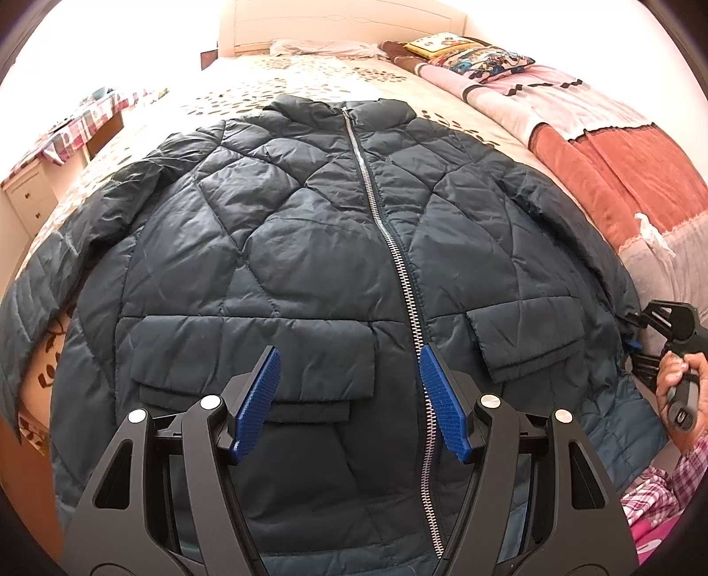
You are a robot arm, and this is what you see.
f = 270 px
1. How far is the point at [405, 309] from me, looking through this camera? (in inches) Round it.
About 7 in.
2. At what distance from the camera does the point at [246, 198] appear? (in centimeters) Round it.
About 21 cm.
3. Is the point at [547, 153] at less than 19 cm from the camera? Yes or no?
No.
